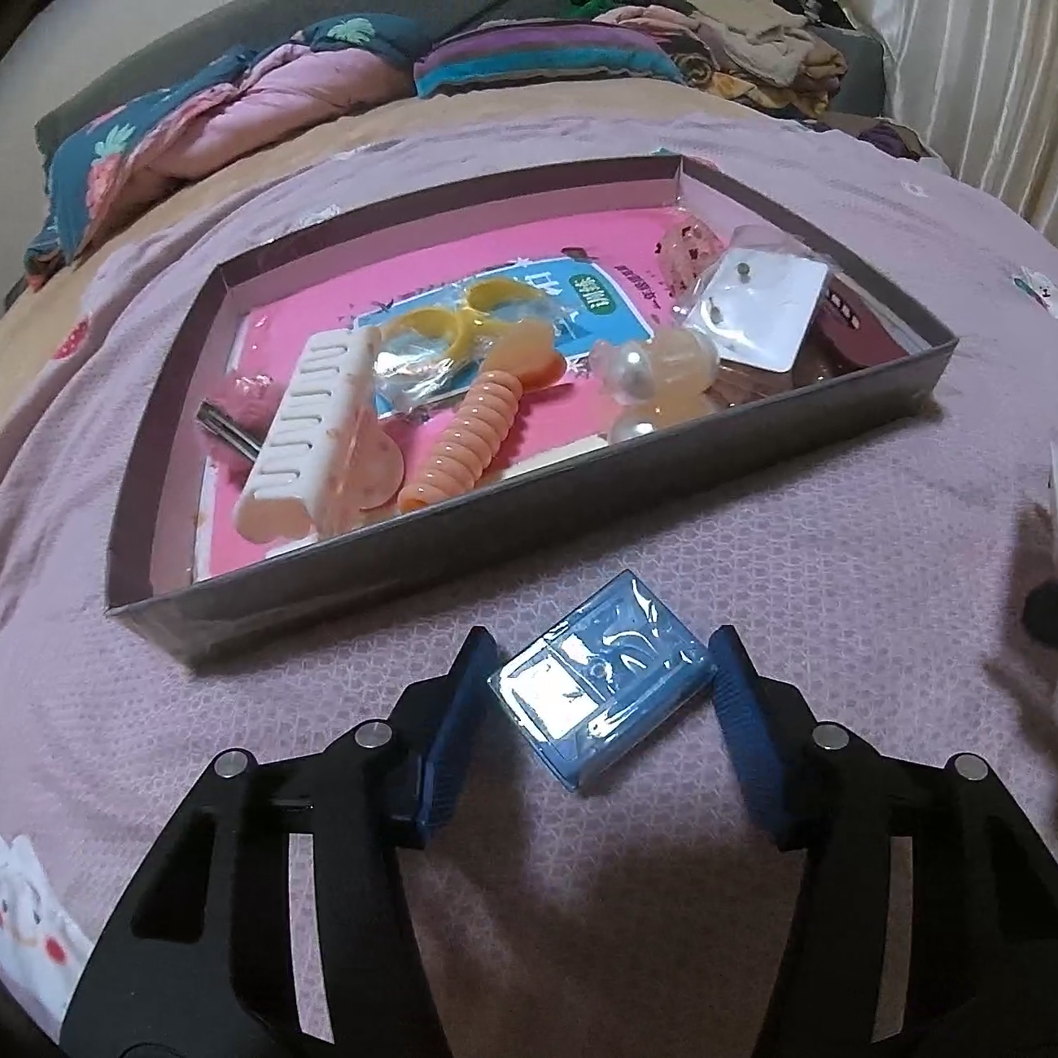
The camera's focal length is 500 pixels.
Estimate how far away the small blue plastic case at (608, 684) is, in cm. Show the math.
Real size ≈ 3.1 cm
Endpoints: (558, 622), (648, 734)
Size in the image = √((648 - 558)² + (734 - 622)²) = 144 px
Depth = focal length × real size / size in the image = 500 × 3.1 / 144 = 10.8 cm
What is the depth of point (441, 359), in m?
0.174
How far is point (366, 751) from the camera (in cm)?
7.1
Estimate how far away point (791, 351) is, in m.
0.142
